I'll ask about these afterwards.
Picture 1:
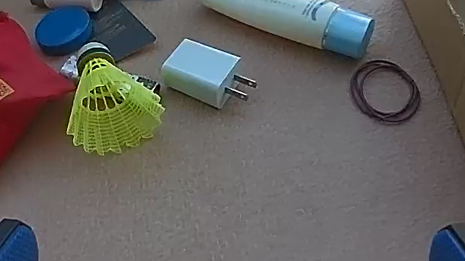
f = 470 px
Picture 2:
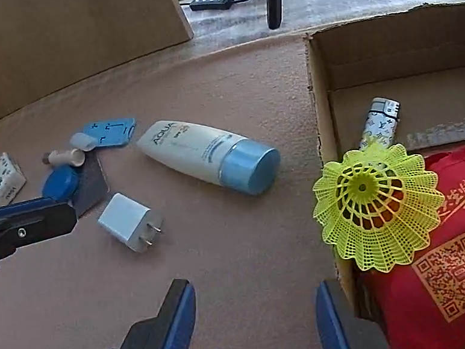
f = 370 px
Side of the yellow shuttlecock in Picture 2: right.
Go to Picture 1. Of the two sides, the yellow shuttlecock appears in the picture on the left.
